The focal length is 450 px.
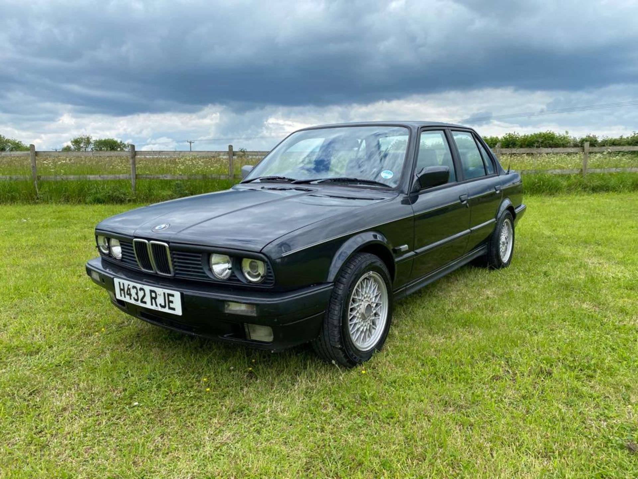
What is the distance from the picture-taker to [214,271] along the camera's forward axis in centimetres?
226

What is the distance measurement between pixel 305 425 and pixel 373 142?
6.91ft

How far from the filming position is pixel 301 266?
223cm

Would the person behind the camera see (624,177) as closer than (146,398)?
No

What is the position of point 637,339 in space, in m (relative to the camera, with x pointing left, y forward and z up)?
(-2.12, 2.97, -0.67)

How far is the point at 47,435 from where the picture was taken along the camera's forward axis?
2135 millimetres

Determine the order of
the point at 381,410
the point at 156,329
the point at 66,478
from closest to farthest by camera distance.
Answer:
the point at 66,478
the point at 381,410
the point at 156,329

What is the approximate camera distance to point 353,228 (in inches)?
101

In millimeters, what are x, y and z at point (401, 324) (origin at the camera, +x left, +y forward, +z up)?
(-619, 3332, -632)

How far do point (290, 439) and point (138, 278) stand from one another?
1.25 meters

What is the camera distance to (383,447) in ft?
6.58

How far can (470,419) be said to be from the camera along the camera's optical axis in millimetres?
2174

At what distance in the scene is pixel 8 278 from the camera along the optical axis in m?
4.43

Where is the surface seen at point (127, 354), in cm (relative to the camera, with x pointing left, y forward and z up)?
(125, 290, -75)

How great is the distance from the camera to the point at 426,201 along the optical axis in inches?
129

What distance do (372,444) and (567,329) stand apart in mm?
1910

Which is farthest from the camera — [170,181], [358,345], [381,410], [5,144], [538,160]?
[5,144]

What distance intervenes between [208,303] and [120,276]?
75 cm

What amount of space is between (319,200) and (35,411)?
76.4 inches

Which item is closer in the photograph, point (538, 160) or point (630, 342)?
point (630, 342)

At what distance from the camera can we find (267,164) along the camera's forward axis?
12.6ft

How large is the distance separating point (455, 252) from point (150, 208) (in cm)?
247
